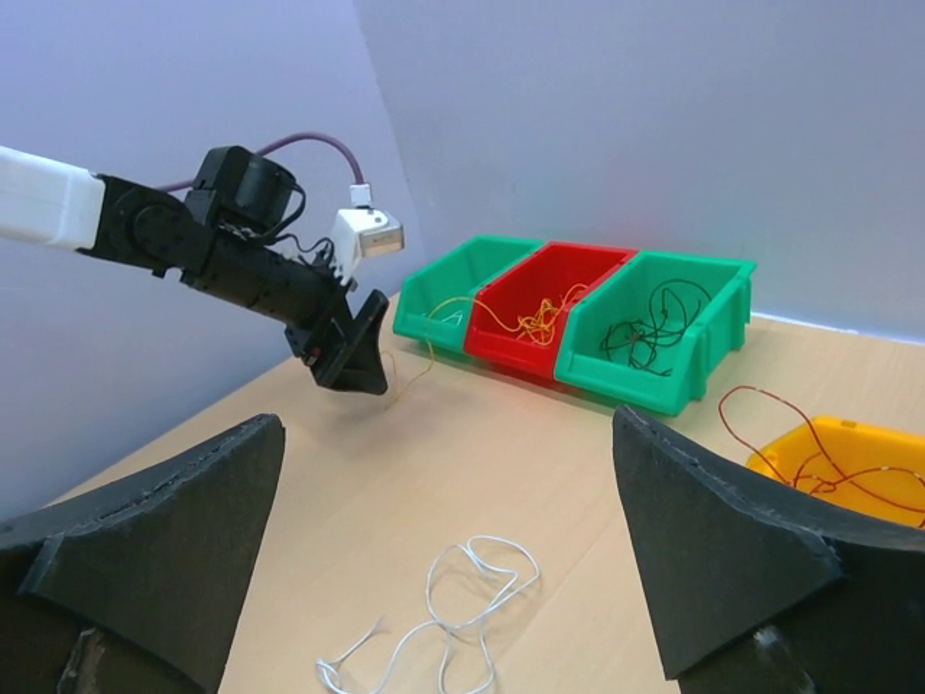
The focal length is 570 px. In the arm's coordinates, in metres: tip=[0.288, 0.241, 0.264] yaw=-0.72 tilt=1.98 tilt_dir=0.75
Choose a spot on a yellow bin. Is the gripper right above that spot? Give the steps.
Yellow bin: at (872, 470)
Spot straight below the gripper: below the picture
Gap right in the picture ≈ 0.209 m
Gap up in the picture ≈ 0.144 m
Picture right, in the arm's axes = (cos(yaw), sin(yaw)) = (cos(-0.72), sin(-0.72)) = (0.752, -0.659)
Picture up, in the arm's axes = (-sin(yaw), cos(yaw)) = (0.659, 0.752)
Move = gap right × picture right + gap up × picture up = 0.209 × (0.752, -0.659) + 0.144 × (0.659, 0.752) = (0.252, -0.029) m
Goal = tip + move = (0.288, 0.241) + (0.252, -0.029) = (0.540, 0.212) m
Length of the move = √(0.252² + (-0.029)²) = 0.254 m
Lined up (within 0.02 m)? 0.254 ≥ 0.02, so no
